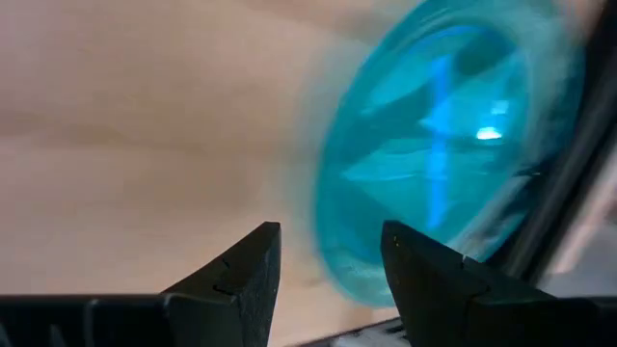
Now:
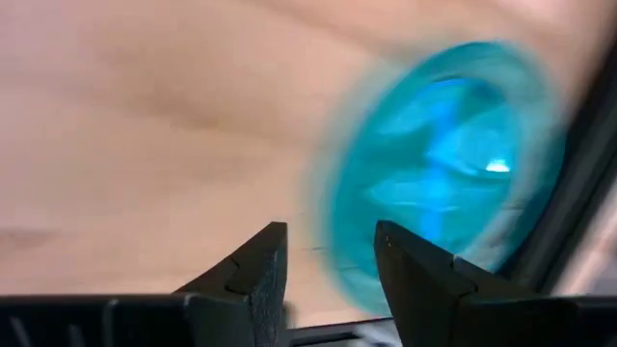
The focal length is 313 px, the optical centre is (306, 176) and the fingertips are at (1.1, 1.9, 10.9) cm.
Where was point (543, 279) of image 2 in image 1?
[535, 259]
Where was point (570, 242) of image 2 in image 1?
[568, 213]
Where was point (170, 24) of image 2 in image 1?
out of view
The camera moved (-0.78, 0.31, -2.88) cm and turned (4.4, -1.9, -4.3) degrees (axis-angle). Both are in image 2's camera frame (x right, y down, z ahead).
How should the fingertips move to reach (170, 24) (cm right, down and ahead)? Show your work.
In image 1: out of view, so can't triangulate
Depth ≈ 10.0 cm
Right of the camera = (x - centre x) * depth / focal length = (170 - 306) * 10.0 / 313 = -4.3 cm
Down from the camera = (y - centre y) * depth / focal length = (24 - 176) * 10.0 / 313 = -4.9 cm
Offset = (right, down, depth) - fingertips = (-4.3, -4.9, 10.0) - (1.1, 1.9, 10.9) = (-5.4, -6.8, -0.9) cm
Between the fingers? no
